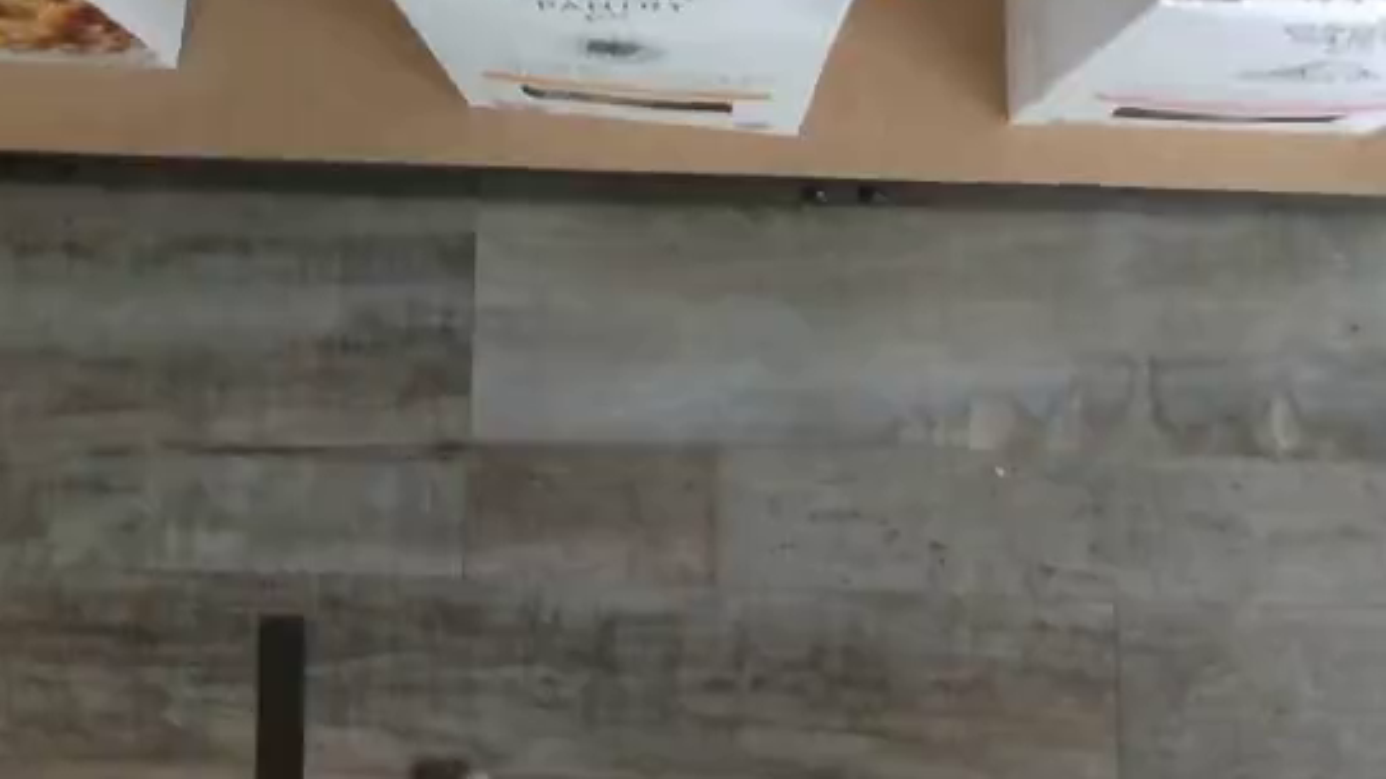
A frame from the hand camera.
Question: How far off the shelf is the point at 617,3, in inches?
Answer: 6.2

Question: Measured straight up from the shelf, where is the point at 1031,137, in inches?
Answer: 0.0

